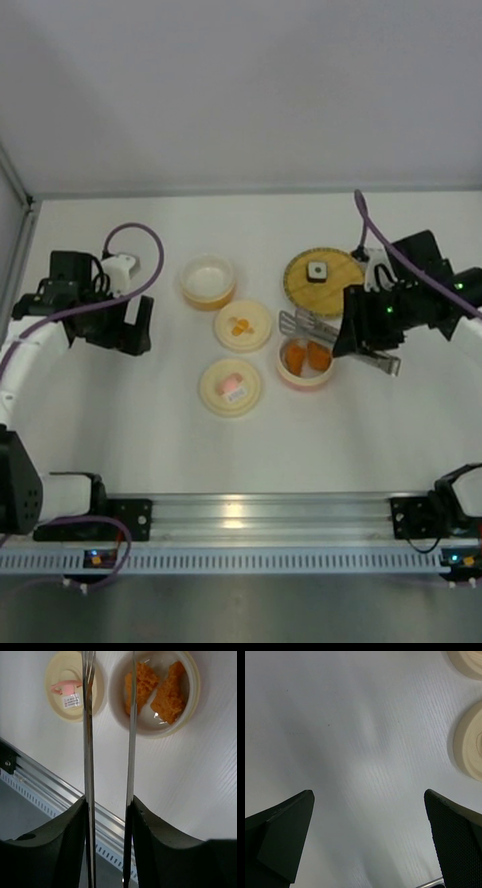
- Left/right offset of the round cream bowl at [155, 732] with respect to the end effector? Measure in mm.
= right 58
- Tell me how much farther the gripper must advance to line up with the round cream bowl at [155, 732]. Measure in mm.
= 115
